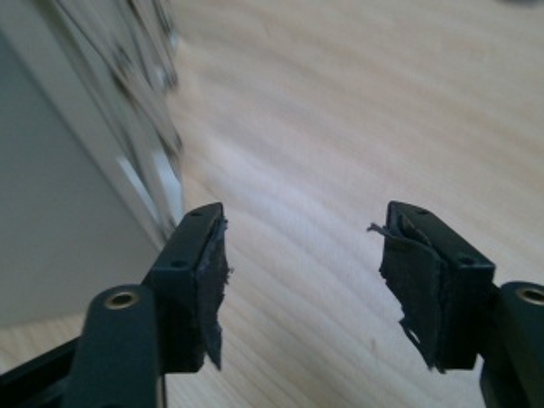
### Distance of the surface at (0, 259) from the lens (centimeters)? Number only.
13.2

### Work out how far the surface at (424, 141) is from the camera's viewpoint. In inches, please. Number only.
7.9

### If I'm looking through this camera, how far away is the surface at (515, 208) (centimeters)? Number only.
17.5

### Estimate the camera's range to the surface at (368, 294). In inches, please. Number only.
6.1

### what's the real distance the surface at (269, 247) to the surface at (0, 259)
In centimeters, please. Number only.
10.3

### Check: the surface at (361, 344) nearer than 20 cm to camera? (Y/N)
Y

